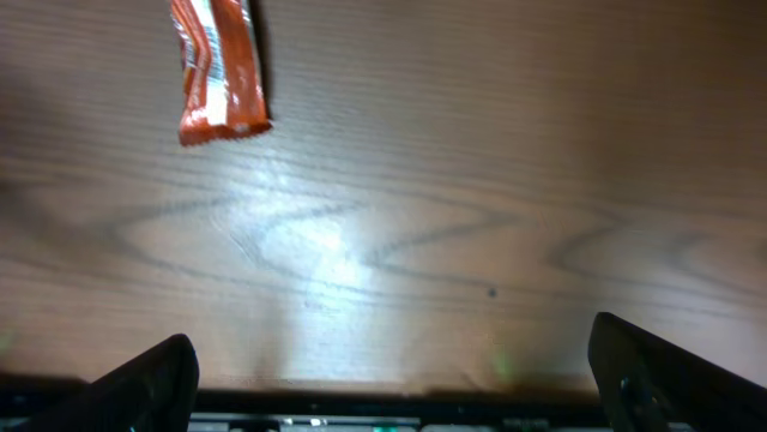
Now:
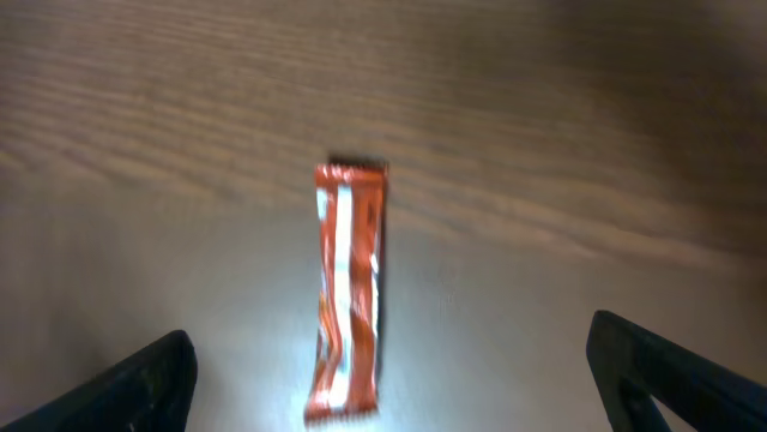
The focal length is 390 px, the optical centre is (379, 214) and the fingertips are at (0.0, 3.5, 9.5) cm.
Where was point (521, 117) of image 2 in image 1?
out of view
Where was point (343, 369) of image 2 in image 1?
[215, 72]
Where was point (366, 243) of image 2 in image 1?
out of view
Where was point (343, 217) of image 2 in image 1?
out of view
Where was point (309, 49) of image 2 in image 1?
out of view
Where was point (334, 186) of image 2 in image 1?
out of view
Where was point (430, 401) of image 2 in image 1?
[332, 115]
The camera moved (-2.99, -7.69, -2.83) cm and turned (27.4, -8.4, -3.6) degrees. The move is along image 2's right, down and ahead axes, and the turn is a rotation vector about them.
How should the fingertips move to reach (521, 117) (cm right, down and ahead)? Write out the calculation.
Same point in image 1: out of view, so can't triangulate
Depth by eye ~ 27.1 cm
Right of the camera = (x - centre x) * depth / focal length = (521 - 379) * 27.1 / 390 = 9.9 cm
Down from the camera = (y - centre y) * depth / focal length = (117 - 214) * 27.1 / 390 = -6.7 cm
Offset = (right, down, depth) - fingertips = (9.9, -6.7, 27.1) - (0.0, 3.5, 9.5) = (9.9, -10.2, 17.6) cm
Between the fingers? no
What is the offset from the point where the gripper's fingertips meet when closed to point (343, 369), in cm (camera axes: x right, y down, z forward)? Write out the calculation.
Same point in image 1: (215, 72)
Lens distortion: small
Without the rotation = (215, 72) rotated by (-27.4, 8.4, 3.6) degrees = (289, 259)
Parallax in y = 259 - 369 = -110 px
Pixels from centre = 259 - 214 = 45 px
Depth = (focal length * move down - pixels from centre * move ahead) / parallax = (390 * (-7.69) - 45 * (-2.83)) / (-110) = (-2999.1 - (-127.35)) / (-110) = -2871.75 / (-110) = 26.1 cm
Right of the camera = (x - centre x) * depth / focal length = (343 - 379) * 26.1 / 390 = -2.4 cm
Down from the camera = (y - centre y) * depth / focal length = (369 - 214) * 26.1 / 390 = 10.4 cm
Offset = (right, down, depth) - fingertips = (-2.4, 10.4, 26.1) - (0.0, 3.5, 9.5) = (-2.4, 6.9, 16.6) cm
Between the fingers? no
